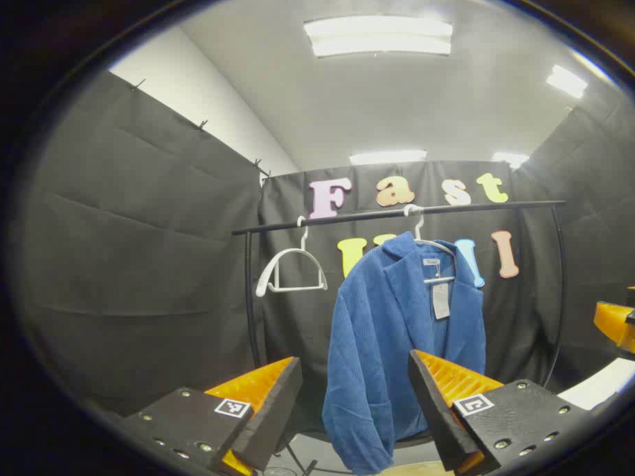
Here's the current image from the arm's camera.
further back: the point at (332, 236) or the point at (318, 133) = point at (318, 133)
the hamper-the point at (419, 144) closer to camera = not in the image
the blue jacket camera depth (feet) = 1.2
